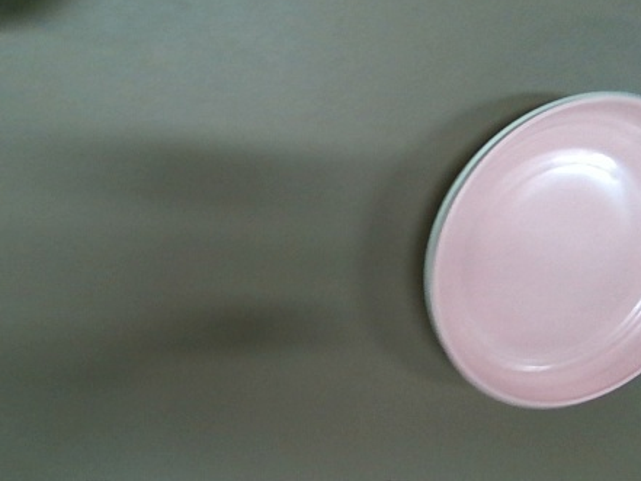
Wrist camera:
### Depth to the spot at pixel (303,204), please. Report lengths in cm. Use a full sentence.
The depth at the spot at pixel (303,204) is 34.6 cm.

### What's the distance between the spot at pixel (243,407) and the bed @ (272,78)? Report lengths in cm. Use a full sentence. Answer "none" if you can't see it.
none

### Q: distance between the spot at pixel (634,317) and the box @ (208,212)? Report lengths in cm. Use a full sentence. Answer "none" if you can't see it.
none

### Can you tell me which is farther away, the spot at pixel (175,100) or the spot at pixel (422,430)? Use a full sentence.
Depth comparison of the spot at pixel (175,100) and the spot at pixel (422,430): the farther is the spot at pixel (422,430).

